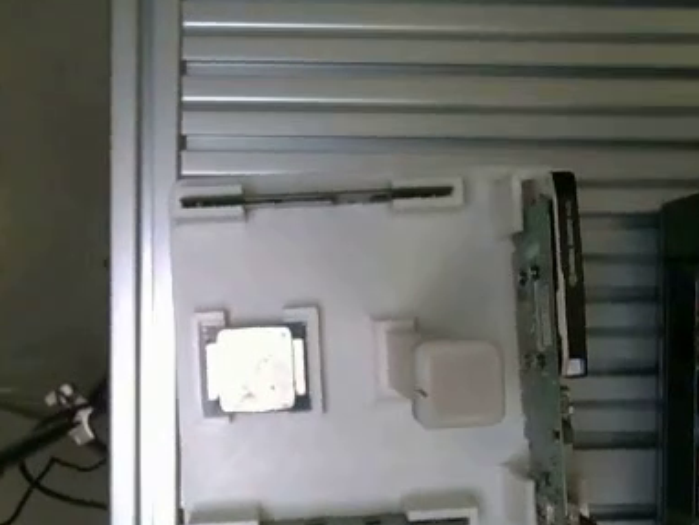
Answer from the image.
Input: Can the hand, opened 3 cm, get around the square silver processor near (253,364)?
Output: no
